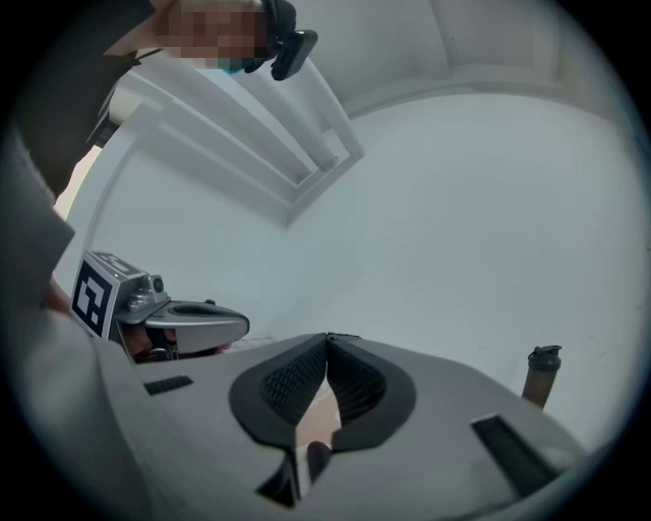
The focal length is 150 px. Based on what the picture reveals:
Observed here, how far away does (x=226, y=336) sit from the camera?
0.134 m

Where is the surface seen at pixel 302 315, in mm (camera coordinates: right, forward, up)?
(-122, 759, -293)

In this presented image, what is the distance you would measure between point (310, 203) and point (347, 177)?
0.921 ft

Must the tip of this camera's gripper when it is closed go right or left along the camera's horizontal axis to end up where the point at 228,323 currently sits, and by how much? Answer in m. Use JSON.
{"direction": "left", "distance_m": 0.094}

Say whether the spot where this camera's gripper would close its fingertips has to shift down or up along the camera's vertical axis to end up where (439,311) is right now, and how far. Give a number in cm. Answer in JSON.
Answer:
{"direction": "down", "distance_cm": 12.6}

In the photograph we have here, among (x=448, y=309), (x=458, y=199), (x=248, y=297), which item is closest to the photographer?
(x=448, y=309)

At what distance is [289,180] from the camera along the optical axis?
1.046m

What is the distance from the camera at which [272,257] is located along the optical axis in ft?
3.101

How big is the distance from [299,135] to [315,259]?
714mm

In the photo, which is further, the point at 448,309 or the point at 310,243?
the point at 310,243

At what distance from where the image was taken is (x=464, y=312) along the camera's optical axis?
0.389 metres

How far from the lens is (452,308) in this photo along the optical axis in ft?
1.366

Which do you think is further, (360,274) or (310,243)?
(310,243)

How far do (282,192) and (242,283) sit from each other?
2.174ft

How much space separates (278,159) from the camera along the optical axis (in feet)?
3.073

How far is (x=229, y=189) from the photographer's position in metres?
0.715

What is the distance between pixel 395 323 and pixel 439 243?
1.106ft

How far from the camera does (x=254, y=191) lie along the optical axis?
84.2 cm

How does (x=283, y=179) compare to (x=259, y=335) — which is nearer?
(x=259, y=335)

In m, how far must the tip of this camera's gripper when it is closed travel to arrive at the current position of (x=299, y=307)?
0.722

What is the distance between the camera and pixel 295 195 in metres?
1.081

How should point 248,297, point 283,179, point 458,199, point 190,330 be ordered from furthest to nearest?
point 283,179 → point 248,297 → point 458,199 → point 190,330

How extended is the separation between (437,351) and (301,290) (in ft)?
2.184

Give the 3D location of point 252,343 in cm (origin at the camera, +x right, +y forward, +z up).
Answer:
(-38.2, 69.5, -43.8)

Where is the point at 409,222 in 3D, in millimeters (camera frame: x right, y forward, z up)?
(341, 576, 152)

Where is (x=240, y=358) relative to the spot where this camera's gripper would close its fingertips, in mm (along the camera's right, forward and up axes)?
(-31, -50, 9)

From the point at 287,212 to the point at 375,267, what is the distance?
0.747 metres
